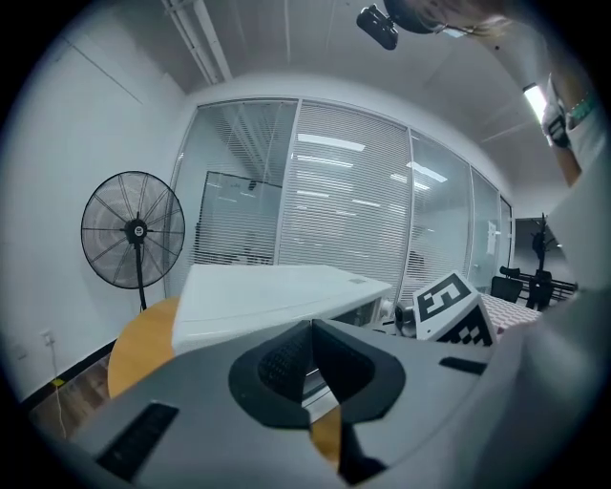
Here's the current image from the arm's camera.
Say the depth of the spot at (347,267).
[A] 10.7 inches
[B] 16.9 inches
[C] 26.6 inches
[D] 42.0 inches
[D] 42.0 inches

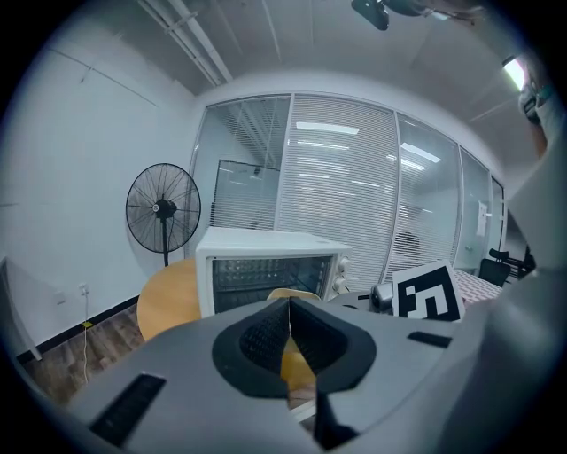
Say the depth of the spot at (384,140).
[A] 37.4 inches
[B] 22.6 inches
[A] 37.4 inches

